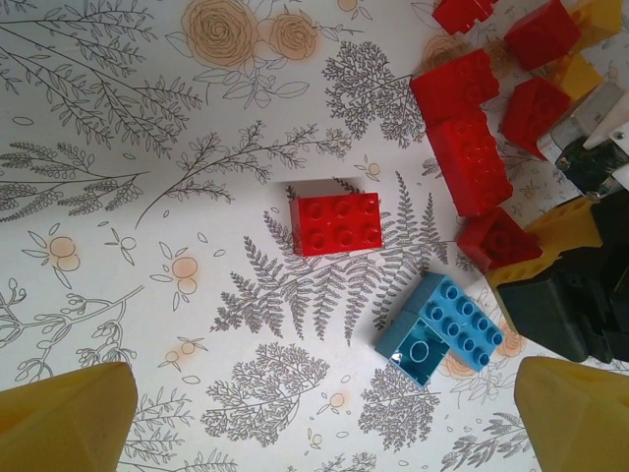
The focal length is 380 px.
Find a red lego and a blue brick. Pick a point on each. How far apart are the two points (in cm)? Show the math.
Red lego: pixel (339, 223), depth ~ 21.1 cm
Blue brick: pixel (409, 343), depth ~ 23.1 cm
Difference in the image plane ~ 8.4 cm
Depth difference = 23.1 - 21.1 = 2.0 cm
Distance = sqrt(difference in the image plane**2 + depth difference**2) = sqrt(8.4**2 + 2.0**2) = 8.6 cm
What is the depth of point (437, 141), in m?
0.245
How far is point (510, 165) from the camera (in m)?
0.275
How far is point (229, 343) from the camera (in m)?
0.212
